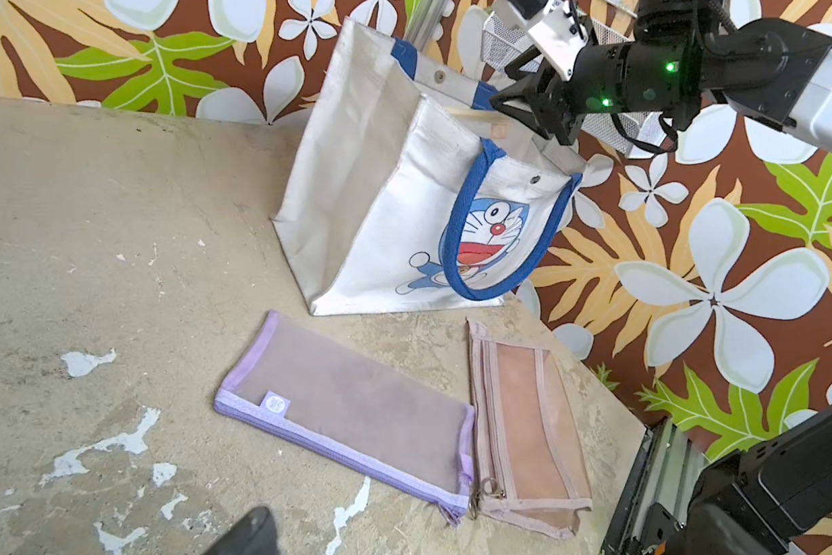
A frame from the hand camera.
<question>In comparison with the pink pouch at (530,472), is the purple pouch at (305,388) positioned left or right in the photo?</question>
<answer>left</answer>
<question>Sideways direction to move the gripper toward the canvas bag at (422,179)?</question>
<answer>left</answer>
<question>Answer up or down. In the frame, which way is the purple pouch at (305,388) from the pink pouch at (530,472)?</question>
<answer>up</answer>
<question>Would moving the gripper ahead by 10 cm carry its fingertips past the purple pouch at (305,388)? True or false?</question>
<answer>false</answer>
